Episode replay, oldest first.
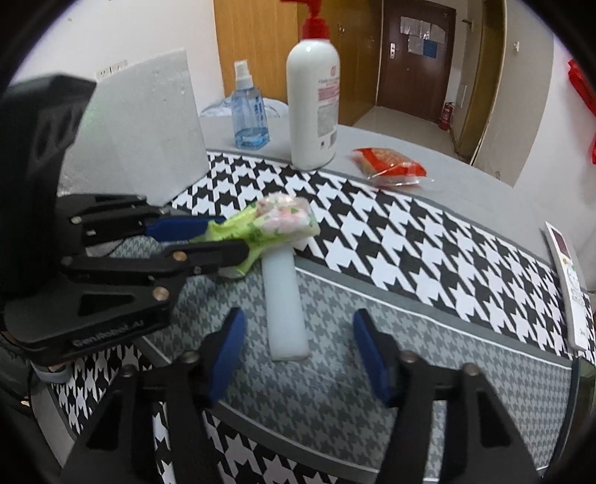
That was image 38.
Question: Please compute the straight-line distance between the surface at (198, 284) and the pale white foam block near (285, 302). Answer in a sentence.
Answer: That's roughly 7.0 cm.

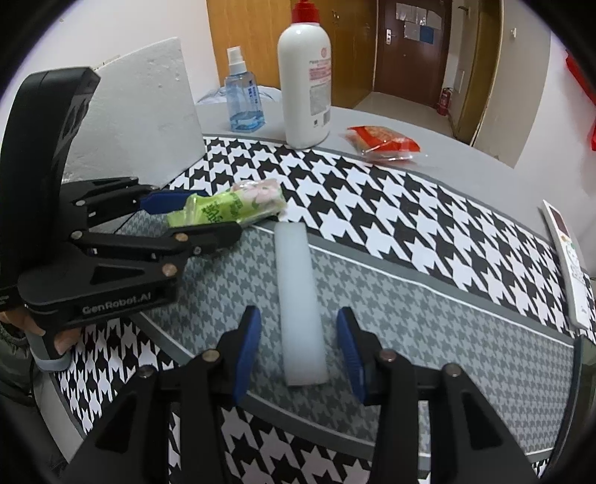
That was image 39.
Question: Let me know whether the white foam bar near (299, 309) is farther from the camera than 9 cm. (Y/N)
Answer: Y

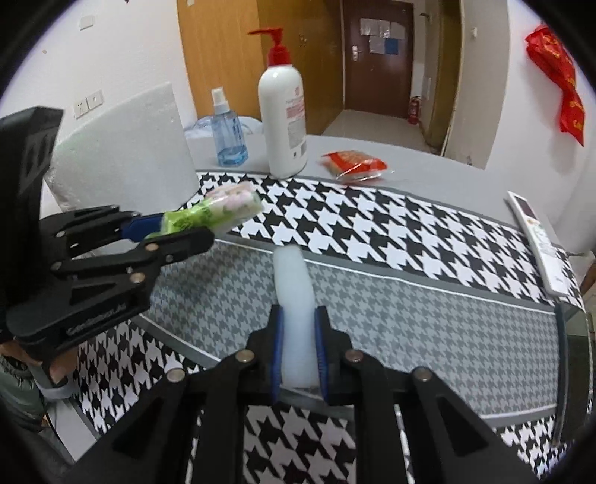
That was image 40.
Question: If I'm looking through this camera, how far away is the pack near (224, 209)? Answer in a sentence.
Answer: The pack near (224, 209) sits about 14.4 cm away.

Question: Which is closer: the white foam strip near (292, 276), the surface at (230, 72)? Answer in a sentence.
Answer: The white foam strip near (292, 276) sits closer.

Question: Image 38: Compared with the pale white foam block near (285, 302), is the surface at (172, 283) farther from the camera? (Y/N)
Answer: N

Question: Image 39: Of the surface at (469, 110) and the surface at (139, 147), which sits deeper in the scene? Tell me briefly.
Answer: The surface at (469, 110), I'd say.

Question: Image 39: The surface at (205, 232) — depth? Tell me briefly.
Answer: Close to 13.1 cm.

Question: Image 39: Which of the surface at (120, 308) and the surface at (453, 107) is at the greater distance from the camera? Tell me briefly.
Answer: Farther: the surface at (453, 107)

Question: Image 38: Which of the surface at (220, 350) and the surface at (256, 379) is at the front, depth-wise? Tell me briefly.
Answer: The surface at (220, 350), I think.

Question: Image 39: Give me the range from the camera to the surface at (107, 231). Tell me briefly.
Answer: Depth: 17.5 cm.

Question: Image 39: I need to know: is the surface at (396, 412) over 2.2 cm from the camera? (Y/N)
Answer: Y

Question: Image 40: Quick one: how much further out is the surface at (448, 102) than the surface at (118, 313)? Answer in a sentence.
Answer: I'd say 154.5 cm.

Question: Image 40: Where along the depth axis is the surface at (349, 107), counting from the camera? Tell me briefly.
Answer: 300.9 cm, roughly.

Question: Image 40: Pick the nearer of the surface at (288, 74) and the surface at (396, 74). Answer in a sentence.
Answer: That would be the surface at (288, 74).

